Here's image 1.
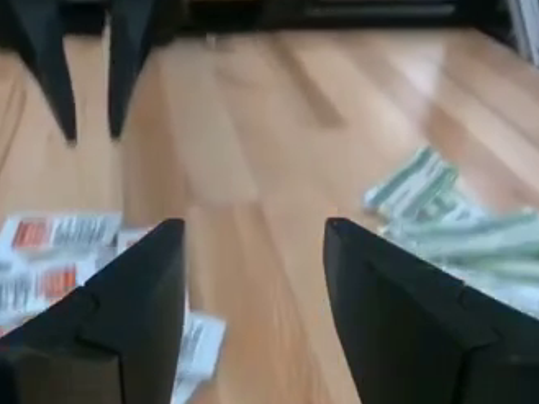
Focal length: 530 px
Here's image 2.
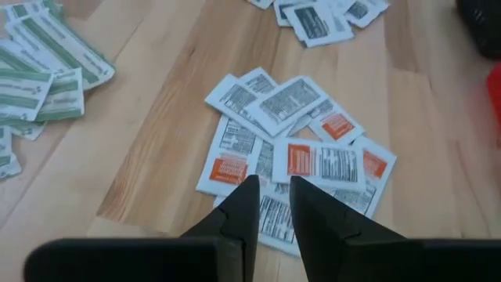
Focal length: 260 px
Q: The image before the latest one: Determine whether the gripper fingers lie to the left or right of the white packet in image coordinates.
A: right
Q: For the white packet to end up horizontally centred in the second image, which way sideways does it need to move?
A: left
